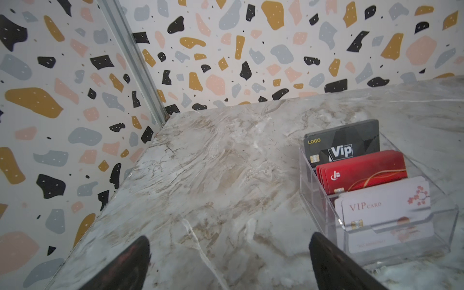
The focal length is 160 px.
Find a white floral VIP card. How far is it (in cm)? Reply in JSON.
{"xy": [387, 204], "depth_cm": 16.0}
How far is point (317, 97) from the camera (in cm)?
42.6
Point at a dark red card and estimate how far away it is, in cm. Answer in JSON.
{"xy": [376, 168], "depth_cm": 17.8}
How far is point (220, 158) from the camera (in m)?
0.32
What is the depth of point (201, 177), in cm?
29.3
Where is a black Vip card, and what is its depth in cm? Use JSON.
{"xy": [351, 140], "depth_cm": 20.0}
